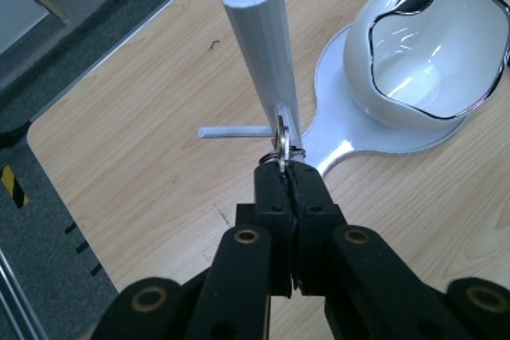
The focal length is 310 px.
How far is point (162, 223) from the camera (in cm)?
35.8
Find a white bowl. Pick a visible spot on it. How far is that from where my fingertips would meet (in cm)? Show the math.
Where the fingertips would meet: at (278, 190), depth ~ 11.4 cm
White bowl: at (428, 47), depth ~ 32.1 cm
Ahead = object depth - fingertip depth = 32.1 - 11.4 = 20.7 cm
Right of the fingertips ~ 17.6 cm
Down from the fingertips ~ -13.7 cm
Total distance = sqrt(ahead**2 + right**2 + down**2) = sqrt(20.7**2 + 17.6**2 + (-13.7)**2) = 30.4 cm
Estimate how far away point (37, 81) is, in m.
1.198
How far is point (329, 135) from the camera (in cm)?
33.3
